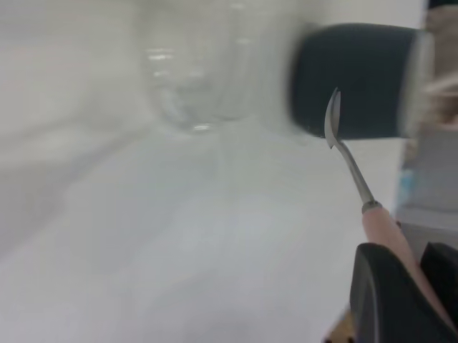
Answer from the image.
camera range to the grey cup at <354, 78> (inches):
12.4
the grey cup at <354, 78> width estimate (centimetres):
8.5
